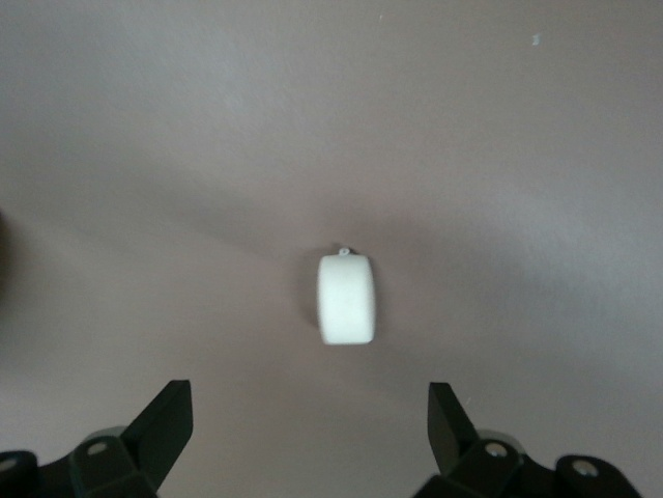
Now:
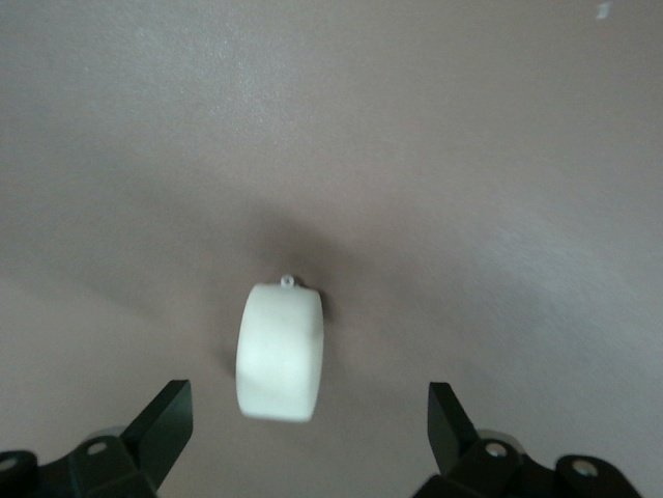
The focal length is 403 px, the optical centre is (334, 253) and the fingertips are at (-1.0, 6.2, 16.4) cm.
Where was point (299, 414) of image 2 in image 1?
[364, 341]
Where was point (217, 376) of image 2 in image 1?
[302, 325]
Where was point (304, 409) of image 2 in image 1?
[367, 337]
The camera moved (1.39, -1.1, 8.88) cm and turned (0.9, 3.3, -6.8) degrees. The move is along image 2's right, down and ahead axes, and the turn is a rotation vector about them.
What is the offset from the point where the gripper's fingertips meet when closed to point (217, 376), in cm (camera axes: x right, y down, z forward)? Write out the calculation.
Match in image 1: (302, 325)
Lens distortion: small
Corrected for the turn = (302, 325) rotated by (-0.9, -3.3, 6.8) degrees = (270, 326)
Shift in x = 270 - 217 = 53 px
Pixels from centre = 270 - 334 = -64 px
Depth = (focal length * move right - pixels from centre * move ahead) / shift = (403 * 1.39 - (-64) * 8.88) / 53 = (560.17 - (-568.32)) / 53 = 1128.49 / 53 = 21.3 cm
Right of the camera = (x - centre x) * depth / focal length = (217 - 334) * 21.3 / 403 = -6.2 cm
Down from the camera = (y - centre y) * depth / focal length = (376 - 253) * 21.3 / 403 = 6.5 cm
Offset = (right, down, depth) - fingertips = (-6.2, 6.5, 21.3) - (-1.0, 6.2, 16.4) = (-5.2, 0.3, 4.9) cm
Between the fingers? no
